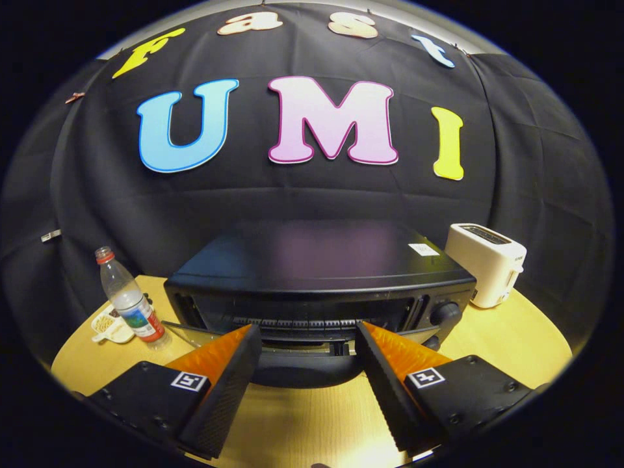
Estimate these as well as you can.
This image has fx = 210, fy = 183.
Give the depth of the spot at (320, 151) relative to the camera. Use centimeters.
50.9
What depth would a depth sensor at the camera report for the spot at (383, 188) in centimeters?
56.6
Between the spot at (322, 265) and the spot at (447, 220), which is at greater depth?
spot at (447, 220)
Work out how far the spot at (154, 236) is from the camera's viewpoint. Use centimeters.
50.8
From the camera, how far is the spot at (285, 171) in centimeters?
51.4
